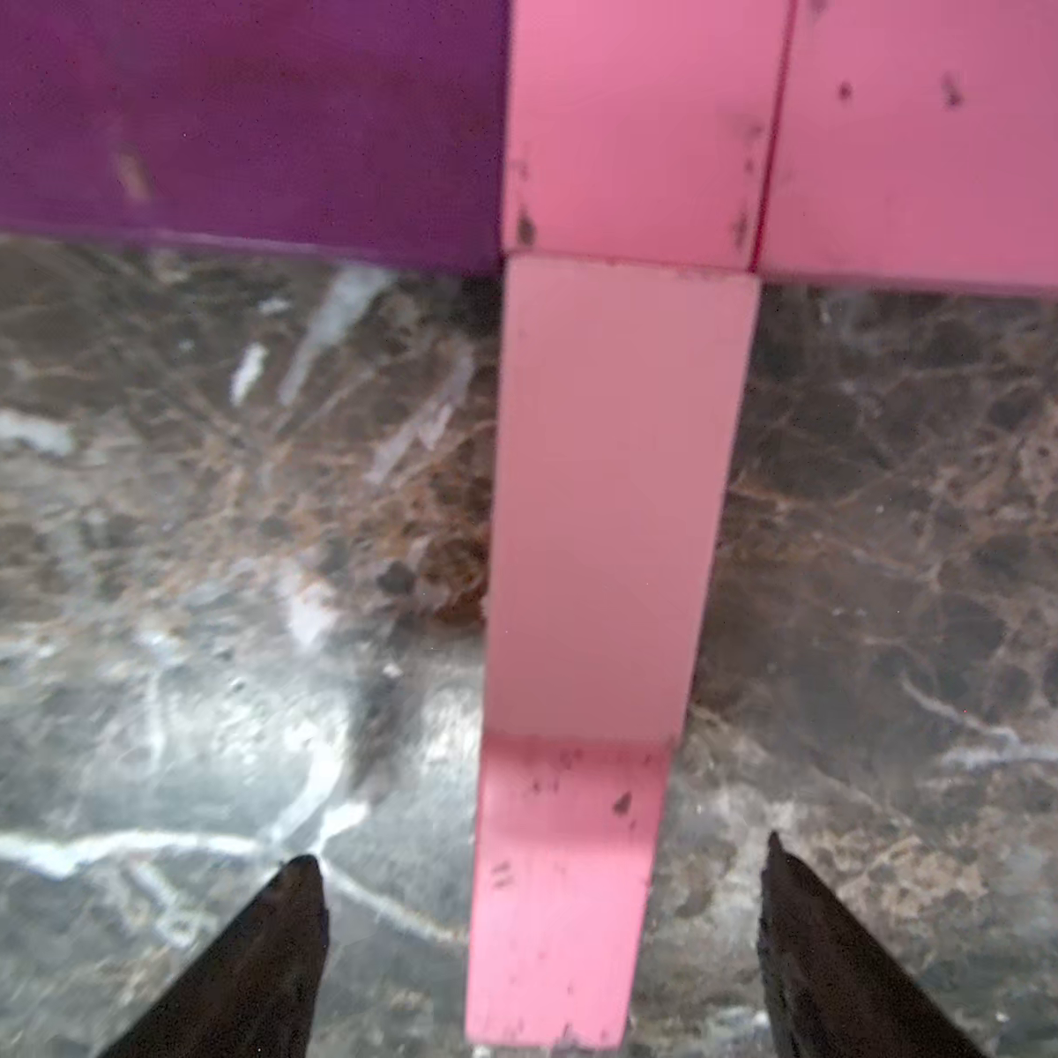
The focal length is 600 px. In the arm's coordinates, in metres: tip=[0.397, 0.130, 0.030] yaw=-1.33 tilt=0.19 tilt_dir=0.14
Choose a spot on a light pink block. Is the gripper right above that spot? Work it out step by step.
Light pink block: at (643, 82)
Where the gripper would land: (542, 882)
Offset right in the picture: about 0.010 m
Offset up in the picture: about 0.102 m
Picture right, in the arm's axes = (cos(yaw), sin(yaw)) = (cos(-1.33), sin(-1.33)) = (0.238, -0.971)
Picture up, in the arm's axes = (-sin(yaw), cos(yaw)) = (0.971, 0.238)
Move = offset right * picture right + offset up * picture up = 0.010 * (0.238, -0.971) + 0.102 * (0.971, 0.238) = (0.101, 0.015) m
New position = tip + move = (0.397, 0.130) + (0.101, 0.015) = (0.498, 0.145) m
Length of the move = sqrt(0.101^2 + 0.015^2) = 0.102 m
Lined up (within 0.02 m)? 0.102 >= 0.02, so no
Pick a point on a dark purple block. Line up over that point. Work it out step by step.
Dark purple block: at (260, 122)
Where the gripper would land: (542, 882)
Offset right in the picture: about -0.031 m
Offset up in the picture: about 0.097 m
Picture right, in the arm's axes = (cos(yaw), sin(yaw)) = (cos(-1.33), sin(-1.33)) = (0.238, -0.971)
Picture up, in the arm's axes = (-sin(yaw), cos(yaw)) = (0.971, 0.238)
Move = offset right * picture right + offset up * picture up = -0.031 * (0.238, -0.971) + 0.097 * (0.971, 0.238) = (0.087, 0.053) m
New position = tip + move = (0.397, 0.130) + (0.087, 0.053) = (0.484, 0.183) m
Length of the move = sqrt(0.087^2 + 0.053^2) = 0.102 m
Lined up to begin with (within 0.02 m)? 0.102 >= 0.02, so no
